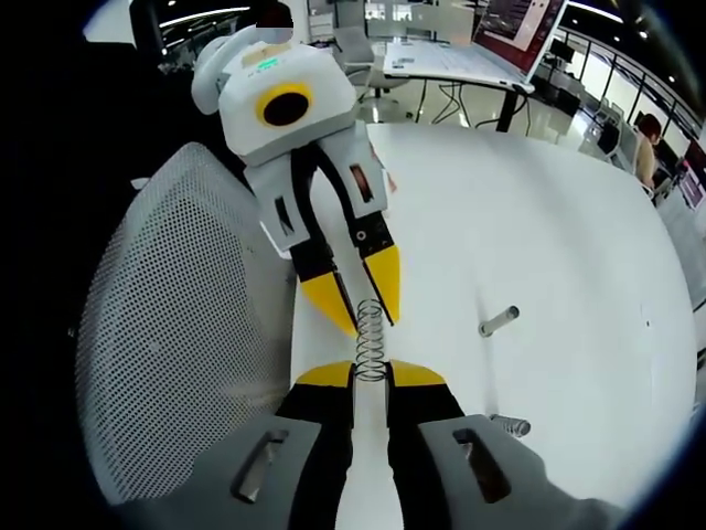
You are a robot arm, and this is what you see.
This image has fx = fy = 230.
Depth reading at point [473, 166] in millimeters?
Around 339 mm.
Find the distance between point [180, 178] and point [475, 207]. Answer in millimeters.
Roughly 342 mm in a straight line.
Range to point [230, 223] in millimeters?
Around 198 mm.
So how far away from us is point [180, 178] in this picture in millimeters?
142 mm from the camera.
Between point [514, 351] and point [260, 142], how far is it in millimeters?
276 mm or so.
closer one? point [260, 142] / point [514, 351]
Looks like point [260, 142].
